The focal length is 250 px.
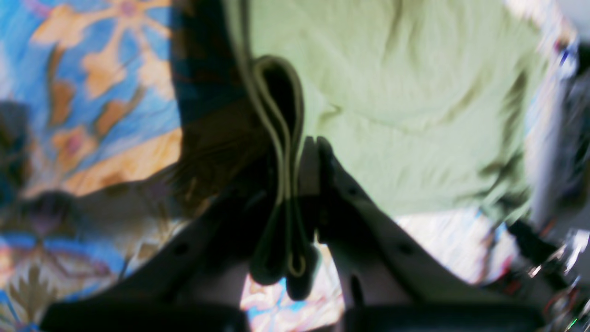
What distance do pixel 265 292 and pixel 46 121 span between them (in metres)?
0.135

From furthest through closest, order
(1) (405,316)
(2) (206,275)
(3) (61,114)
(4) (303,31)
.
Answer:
(4) (303,31) → (3) (61,114) → (2) (206,275) → (1) (405,316)

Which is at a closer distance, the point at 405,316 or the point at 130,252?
the point at 405,316

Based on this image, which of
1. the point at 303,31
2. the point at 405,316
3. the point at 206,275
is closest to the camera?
the point at 405,316

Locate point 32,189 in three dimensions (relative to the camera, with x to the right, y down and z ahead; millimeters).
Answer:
(-91, 7, 84)

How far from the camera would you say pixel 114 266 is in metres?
0.103

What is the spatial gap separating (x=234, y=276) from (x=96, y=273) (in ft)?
0.204

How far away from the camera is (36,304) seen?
0.089m

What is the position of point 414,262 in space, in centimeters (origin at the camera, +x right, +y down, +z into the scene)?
(2.8, 2.3, 6.0)

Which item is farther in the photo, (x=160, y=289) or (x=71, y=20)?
(x=71, y=20)

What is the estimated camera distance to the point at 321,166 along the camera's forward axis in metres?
0.103

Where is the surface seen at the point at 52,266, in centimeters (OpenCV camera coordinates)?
(-9.1, 3.6, 9.0)

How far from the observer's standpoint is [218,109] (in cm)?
11.9

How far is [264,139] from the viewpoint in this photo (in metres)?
0.137

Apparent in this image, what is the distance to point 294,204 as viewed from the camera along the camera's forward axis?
9.5cm

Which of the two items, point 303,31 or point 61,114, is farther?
point 303,31

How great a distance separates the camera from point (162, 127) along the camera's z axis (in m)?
0.105

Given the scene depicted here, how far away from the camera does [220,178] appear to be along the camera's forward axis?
12.5 cm

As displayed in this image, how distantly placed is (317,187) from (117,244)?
85mm

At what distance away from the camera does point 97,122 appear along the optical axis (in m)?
0.092

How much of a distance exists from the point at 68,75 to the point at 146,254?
2.96 inches

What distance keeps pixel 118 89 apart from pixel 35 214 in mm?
52

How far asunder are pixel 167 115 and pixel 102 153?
2.8cm
